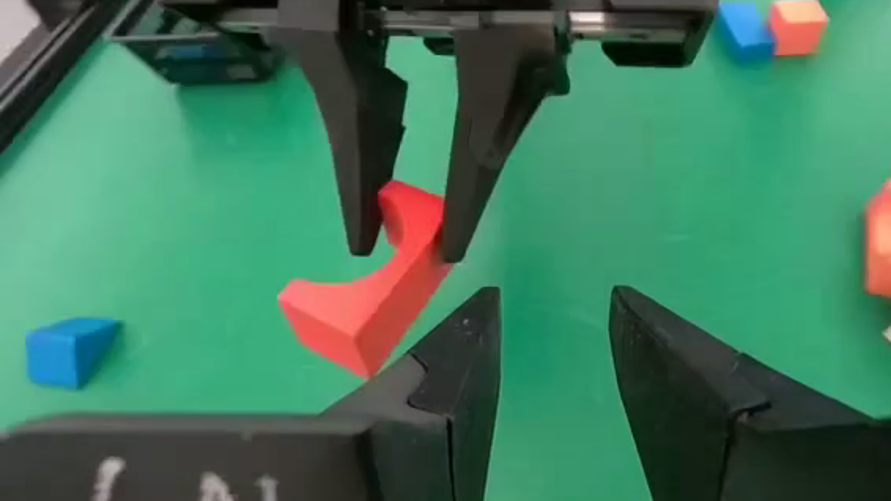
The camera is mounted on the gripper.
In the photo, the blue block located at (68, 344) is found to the left of the gripper.
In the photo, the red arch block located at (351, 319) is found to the left of the gripper.
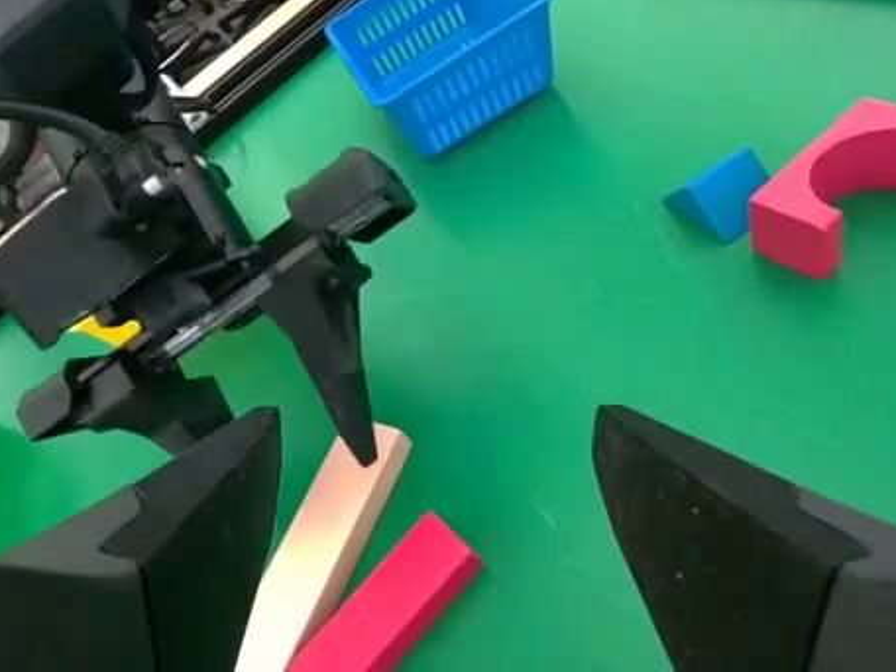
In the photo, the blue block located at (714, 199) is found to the right of the gripper.
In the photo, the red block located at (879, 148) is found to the right of the gripper.
